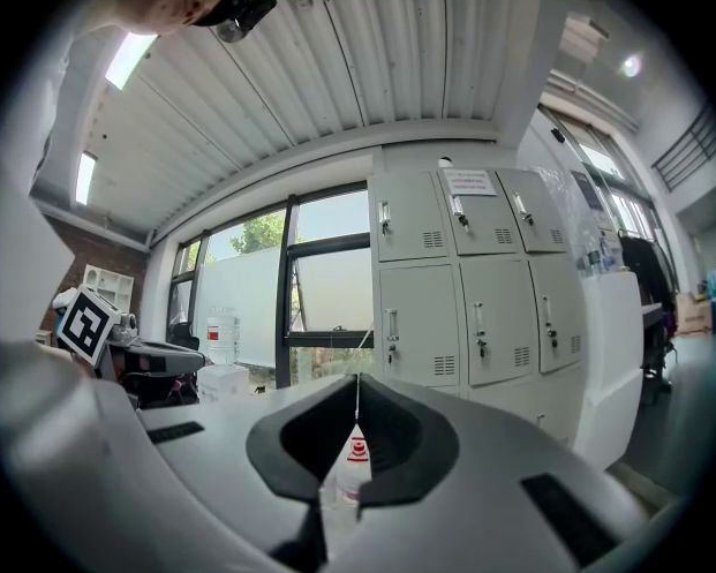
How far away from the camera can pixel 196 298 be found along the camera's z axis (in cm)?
194.4

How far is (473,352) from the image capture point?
19.35 inches

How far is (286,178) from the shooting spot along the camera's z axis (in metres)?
1.50

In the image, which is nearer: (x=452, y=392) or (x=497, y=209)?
(x=452, y=392)

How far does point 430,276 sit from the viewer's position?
1.911 ft

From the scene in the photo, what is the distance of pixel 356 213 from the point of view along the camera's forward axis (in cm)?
160.2

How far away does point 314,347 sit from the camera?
1368 mm

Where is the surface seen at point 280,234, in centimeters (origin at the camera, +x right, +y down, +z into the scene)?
(-83.8, -56.7, 176.3)

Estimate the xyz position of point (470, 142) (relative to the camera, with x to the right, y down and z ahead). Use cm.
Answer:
(100.6, -129.1, 113.0)

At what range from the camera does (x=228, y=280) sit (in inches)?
72.44

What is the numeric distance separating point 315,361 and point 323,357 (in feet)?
0.29

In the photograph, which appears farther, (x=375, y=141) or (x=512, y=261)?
(x=375, y=141)

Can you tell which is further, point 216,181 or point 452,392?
point 216,181

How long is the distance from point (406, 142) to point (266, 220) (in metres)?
1.70

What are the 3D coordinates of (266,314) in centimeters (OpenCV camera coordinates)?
(-90.8, 27.4, 160.7)

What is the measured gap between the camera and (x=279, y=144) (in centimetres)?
136.6

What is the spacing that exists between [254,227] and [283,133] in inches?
44.27

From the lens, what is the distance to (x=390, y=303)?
0.60 metres

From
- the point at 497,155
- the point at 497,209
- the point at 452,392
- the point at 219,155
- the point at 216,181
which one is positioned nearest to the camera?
the point at 452,392

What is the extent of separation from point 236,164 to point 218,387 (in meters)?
2.17

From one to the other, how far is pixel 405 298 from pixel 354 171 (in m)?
1.46

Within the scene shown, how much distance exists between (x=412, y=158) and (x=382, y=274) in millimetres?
1262

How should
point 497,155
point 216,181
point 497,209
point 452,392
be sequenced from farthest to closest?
1. point 216,181
2. point 497,155
3. point 497,209
4. point 452,392
